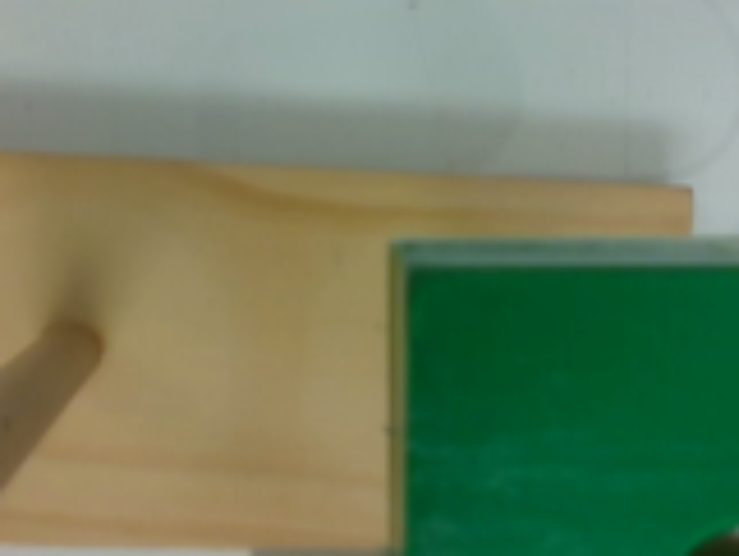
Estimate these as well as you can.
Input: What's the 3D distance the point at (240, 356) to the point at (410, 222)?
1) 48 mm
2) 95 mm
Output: 1
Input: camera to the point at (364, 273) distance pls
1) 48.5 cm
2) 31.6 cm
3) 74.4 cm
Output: 2
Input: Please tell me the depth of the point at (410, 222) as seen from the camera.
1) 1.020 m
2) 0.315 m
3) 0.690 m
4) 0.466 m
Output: 2
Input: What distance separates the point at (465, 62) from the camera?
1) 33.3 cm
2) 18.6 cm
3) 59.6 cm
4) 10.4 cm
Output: 1
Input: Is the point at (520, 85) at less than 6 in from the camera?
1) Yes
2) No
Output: 2
